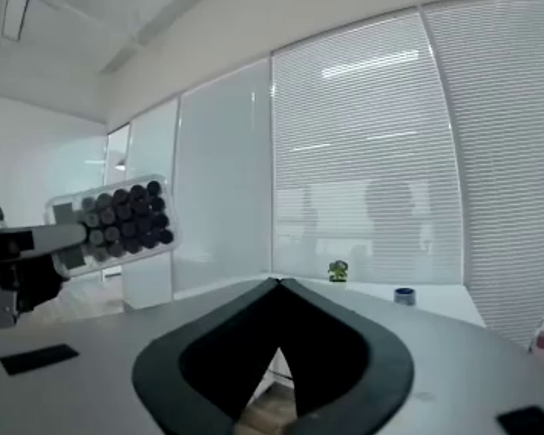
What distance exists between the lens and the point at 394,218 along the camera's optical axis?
104.0 cm

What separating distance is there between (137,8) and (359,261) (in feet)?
9.452

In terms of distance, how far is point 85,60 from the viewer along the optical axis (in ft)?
6.726

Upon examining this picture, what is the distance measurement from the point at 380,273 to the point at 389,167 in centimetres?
52.6

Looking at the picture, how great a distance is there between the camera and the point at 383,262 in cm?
109.0

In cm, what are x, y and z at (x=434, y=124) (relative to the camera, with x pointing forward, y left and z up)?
(87.6, -77.0, 40.1)

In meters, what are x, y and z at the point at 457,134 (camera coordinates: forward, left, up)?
(0.824, -0.855, 0.339)

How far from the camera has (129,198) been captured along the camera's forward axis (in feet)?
0.871

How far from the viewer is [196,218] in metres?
1.701

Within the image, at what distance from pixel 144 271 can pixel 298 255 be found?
1.607 meters

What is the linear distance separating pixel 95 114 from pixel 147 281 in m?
2.218

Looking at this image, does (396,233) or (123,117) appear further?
(123,117)

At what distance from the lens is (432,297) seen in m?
0.907

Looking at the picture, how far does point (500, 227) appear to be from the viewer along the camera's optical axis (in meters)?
0.786

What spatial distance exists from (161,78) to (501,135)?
2.632m

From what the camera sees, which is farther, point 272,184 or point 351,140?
point 272,184

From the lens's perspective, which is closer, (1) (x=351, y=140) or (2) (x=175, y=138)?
(1) (x=351, y=140)

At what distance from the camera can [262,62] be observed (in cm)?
129.6

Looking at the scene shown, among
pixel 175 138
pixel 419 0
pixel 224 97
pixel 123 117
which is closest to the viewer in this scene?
pixel 419 0

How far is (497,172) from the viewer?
2.485ft

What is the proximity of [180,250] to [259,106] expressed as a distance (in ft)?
4.151

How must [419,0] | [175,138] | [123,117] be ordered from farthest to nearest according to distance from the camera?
[123,117]
[175,138]
[419,0]

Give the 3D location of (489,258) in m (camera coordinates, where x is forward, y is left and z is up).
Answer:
(0.828, -0.970, -0.247)
